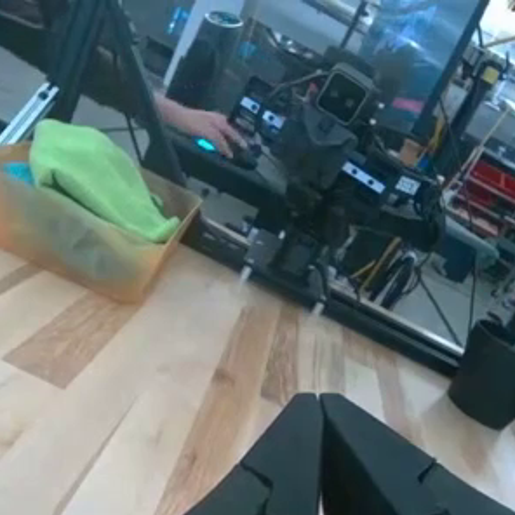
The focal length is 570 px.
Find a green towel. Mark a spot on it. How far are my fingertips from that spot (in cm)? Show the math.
Where the fingertips would meet: pixel (318, 412), depth ≈ 10.9 cm
Green towel: pixel (80, 166), depth ≈ 53.6 cm
Forward = object depth - fingertip depth = 53.6 - 10.9 = 42.7 cm
Right of the fingertips ≈ -18.5 cm
Down from the fingertips ≈ -16.2 cm
Total distance = √(forward² + right² + down²) = √(42.7² + (-18.5)² + (-16.2)²) = 49.3 cm
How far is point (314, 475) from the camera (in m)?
0.071
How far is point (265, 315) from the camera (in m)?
0.662
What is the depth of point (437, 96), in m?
1.002
